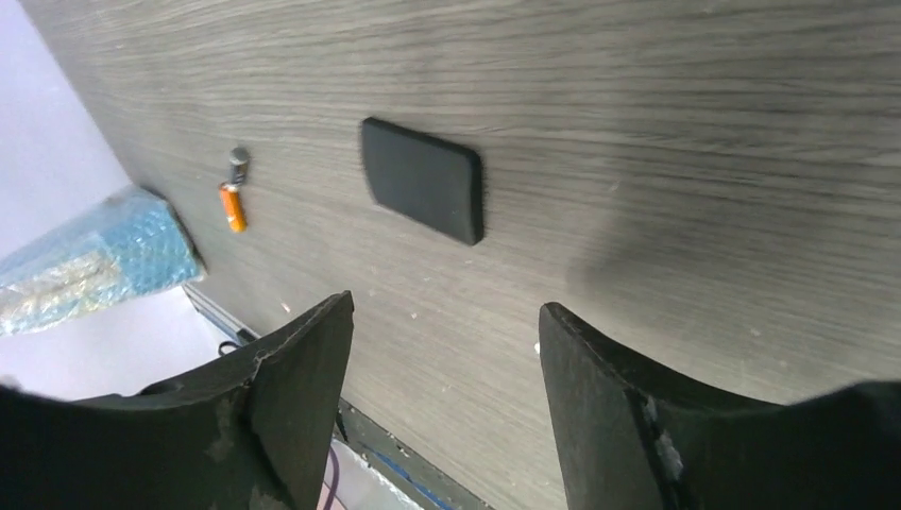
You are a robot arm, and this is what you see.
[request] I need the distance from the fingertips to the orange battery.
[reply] 236 mm
